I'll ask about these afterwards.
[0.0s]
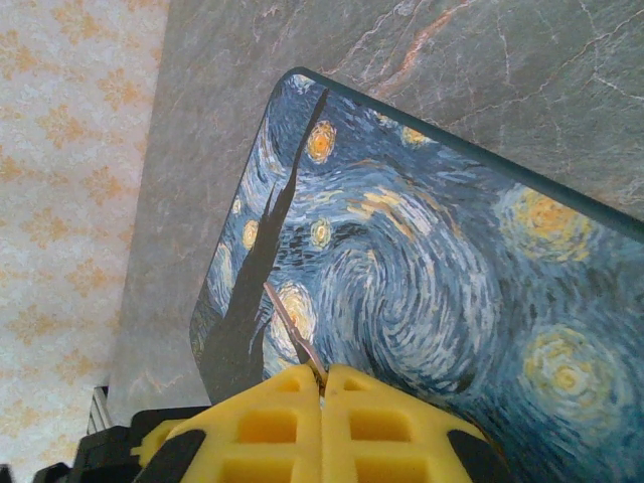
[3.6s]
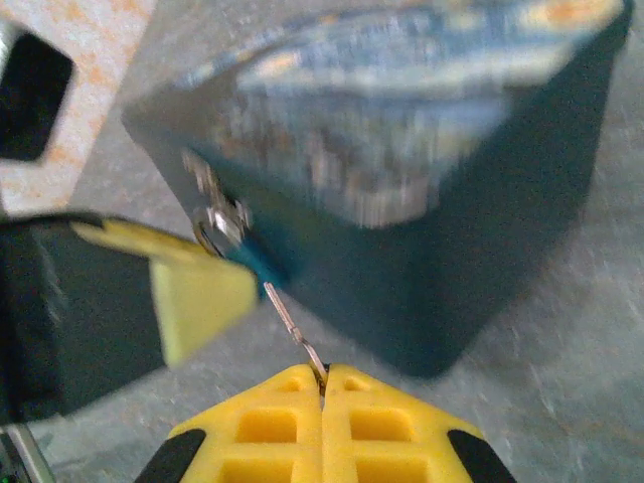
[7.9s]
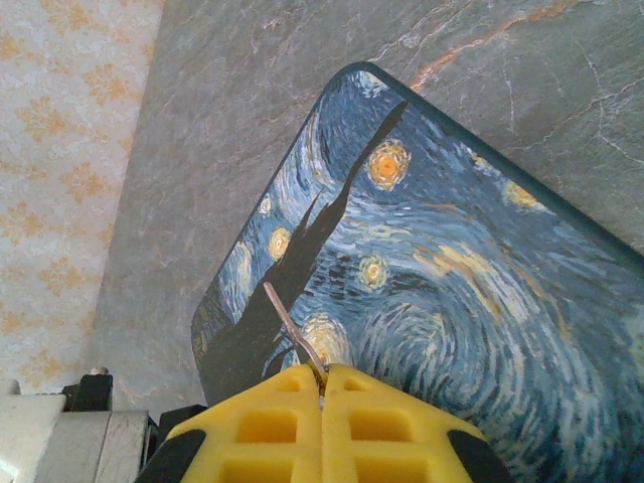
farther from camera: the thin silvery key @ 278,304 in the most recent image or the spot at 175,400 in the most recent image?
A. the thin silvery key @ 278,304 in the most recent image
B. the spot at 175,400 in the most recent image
B.
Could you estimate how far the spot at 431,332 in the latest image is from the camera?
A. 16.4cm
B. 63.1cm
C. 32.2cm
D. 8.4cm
D.
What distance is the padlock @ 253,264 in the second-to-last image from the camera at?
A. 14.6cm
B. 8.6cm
A.
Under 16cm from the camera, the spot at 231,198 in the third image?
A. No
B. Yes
A.
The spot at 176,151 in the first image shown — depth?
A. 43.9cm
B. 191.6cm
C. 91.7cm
A.
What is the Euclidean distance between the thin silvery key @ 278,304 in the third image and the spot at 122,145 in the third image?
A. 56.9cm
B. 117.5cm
A.
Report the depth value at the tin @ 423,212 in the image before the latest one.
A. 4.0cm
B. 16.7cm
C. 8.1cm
C.
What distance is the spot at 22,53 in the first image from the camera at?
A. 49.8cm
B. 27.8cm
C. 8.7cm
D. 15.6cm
A.
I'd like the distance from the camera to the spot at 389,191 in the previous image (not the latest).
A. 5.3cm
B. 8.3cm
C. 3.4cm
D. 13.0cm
B.
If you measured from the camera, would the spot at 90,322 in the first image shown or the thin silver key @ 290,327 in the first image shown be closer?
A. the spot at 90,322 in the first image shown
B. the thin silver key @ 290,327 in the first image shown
B.
